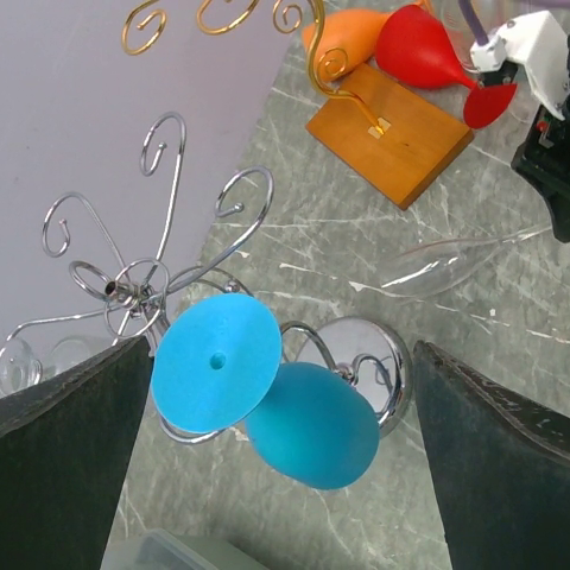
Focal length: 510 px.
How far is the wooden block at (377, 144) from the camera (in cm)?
63.1
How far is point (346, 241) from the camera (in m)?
0.66
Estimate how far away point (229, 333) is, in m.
0.27
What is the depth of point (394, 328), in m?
0.58
